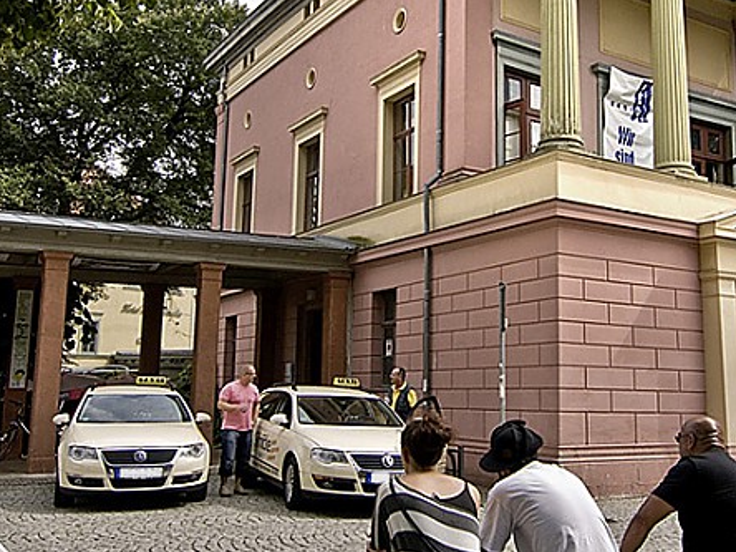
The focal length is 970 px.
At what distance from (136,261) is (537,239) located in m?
8.10

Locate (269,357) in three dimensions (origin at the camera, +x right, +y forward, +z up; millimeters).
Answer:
(-2447, 24474, -2008)

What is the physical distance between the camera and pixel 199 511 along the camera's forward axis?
12.9 metres

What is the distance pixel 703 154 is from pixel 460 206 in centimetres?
680

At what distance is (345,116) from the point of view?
73.5 ft

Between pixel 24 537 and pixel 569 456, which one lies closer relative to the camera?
pixel 24 537

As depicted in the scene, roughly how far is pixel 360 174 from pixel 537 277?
741 cm

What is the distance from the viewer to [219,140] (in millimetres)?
30254

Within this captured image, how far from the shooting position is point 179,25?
34.1 metres

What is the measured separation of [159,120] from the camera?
34218 millimetres

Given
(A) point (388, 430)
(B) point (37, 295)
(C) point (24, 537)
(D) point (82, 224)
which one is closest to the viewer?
(C) point (24, 537)

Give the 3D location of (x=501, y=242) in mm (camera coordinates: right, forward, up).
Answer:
(2247, 16160, 561)

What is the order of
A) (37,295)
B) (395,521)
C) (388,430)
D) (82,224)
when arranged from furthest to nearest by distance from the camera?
1. (37,295)
2. (82,224)
3. (388,430)
4. (395,521)

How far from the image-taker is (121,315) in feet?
160

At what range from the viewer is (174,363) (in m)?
42.1

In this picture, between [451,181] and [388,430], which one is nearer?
[388,430]

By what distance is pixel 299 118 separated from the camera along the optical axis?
24.8 m

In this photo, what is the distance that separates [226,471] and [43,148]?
2142 centimetres

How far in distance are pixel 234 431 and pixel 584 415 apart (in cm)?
528

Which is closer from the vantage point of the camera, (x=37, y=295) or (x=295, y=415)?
(x=295, y=415)

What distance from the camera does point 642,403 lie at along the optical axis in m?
15.5

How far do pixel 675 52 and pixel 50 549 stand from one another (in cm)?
1324

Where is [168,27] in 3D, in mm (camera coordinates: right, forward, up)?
(-6992, 33735, 8724)
